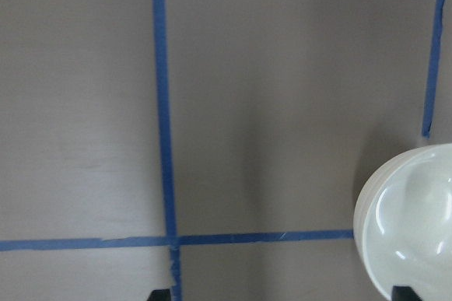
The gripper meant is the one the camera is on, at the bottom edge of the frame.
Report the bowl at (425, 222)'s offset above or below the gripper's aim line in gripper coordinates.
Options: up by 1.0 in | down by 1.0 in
down by 1.0 in
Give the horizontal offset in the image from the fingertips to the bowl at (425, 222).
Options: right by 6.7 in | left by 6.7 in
right by 6.7 in
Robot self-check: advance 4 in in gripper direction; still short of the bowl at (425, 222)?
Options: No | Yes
Yes
